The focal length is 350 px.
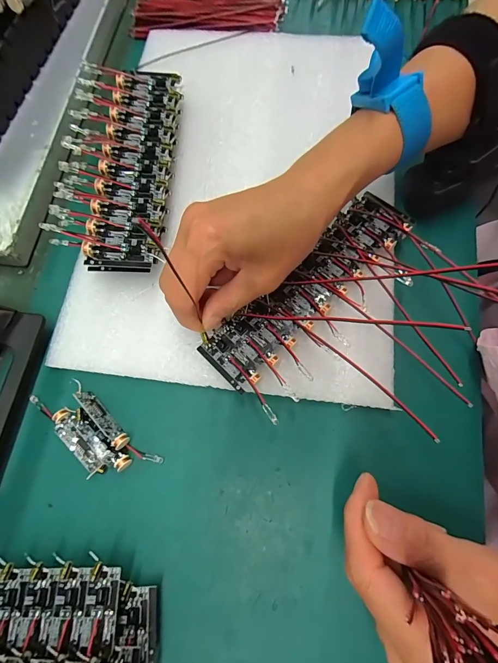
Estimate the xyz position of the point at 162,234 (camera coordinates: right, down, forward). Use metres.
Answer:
(-0.061, -0.068, 0.243)

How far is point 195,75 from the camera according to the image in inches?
11.50

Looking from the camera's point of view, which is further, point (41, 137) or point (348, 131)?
point (41, 137)

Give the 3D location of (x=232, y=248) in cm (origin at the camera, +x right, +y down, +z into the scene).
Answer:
(-0.8, -4.1, 16.9)

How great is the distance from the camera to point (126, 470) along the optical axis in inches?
8.11

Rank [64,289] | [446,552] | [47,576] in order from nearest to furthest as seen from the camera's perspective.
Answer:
1. [446,552]
2. [47,576]
3. [64,289]

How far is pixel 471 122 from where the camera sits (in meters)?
0.20

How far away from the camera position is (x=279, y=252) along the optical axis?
17.8 centimetres

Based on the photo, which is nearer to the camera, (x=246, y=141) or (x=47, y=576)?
(x=47, y=576)

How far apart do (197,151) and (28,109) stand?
5.79 inches

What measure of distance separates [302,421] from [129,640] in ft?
0.46

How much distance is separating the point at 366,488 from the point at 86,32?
0.42 metres

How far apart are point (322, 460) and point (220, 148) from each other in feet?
0.78

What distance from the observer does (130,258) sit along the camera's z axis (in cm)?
21.5

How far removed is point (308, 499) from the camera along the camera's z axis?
0.20m

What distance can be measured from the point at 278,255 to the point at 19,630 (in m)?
0.22

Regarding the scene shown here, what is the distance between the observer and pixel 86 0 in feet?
1.07

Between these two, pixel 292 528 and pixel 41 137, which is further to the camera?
pixel 41 137

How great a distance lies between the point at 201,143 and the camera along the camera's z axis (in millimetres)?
273

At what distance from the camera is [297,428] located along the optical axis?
210mm

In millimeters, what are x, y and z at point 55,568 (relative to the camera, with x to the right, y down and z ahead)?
(-99, 122, 177)

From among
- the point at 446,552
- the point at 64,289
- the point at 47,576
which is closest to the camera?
the point at 446,552

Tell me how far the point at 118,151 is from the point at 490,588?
0.31 metres
